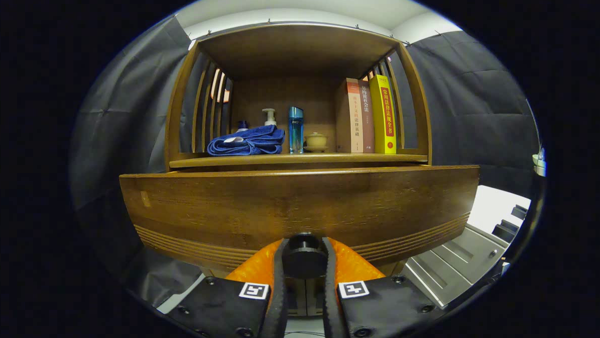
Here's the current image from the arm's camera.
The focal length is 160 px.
camera-to-drawer near (298, 209) distance ... 16 cm
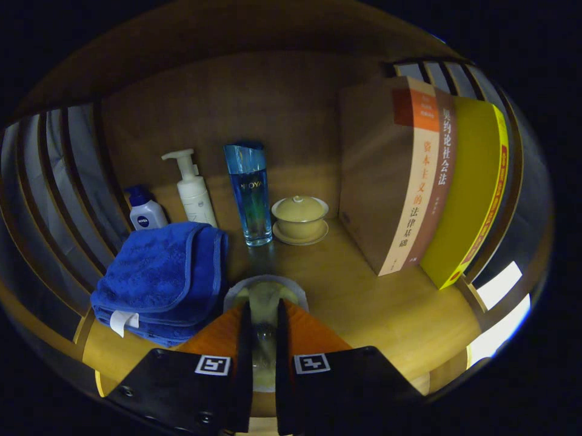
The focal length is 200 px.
camera-to-folded blue towel near (162, 275) distance ... 17 cm
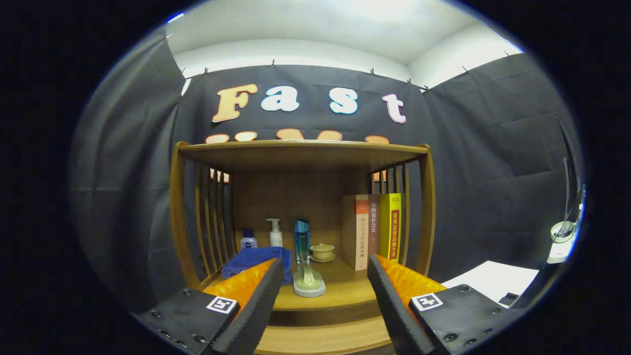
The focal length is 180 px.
camera-to-small cup near (322, 252) distance ... 57 cm
